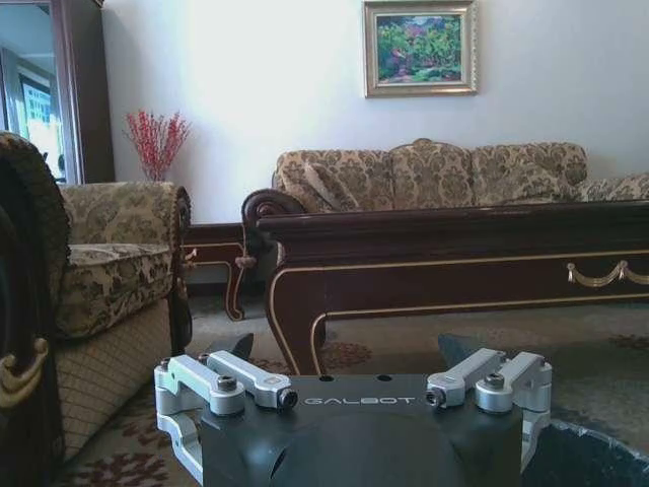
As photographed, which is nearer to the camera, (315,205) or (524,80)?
(315,205)

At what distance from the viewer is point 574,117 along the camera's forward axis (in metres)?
2.90

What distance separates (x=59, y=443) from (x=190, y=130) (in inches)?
95.49

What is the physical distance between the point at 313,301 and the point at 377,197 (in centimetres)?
183.4

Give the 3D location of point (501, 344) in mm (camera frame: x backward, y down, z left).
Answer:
(-1509, 359, -663)

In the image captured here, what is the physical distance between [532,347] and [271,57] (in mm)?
2459

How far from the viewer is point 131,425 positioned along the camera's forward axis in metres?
1.02

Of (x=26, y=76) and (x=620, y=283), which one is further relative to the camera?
(x=26, y=76)

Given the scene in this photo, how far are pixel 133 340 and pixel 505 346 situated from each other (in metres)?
1.27

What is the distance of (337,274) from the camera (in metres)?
0.80

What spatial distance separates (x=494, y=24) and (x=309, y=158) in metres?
1.69

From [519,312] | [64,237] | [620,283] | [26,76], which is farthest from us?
[26,76]

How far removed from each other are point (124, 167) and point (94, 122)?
35.0 centimetres

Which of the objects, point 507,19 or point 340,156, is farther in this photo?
point 507,19

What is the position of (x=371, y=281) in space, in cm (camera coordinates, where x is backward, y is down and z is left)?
(-80.2, 6.4, -9.1)

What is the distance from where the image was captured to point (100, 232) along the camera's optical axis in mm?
1336

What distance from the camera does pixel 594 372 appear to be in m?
1.21

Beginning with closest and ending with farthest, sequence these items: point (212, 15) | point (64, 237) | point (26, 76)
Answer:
point (64, 237) → point (26, 76) → point (212, 15)

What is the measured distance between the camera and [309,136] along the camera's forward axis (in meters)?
2.85

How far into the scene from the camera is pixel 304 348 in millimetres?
811

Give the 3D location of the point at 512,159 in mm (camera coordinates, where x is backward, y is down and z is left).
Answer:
(-2562, -578, -1199)

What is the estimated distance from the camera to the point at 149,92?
2783mm

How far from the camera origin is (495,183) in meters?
2.55
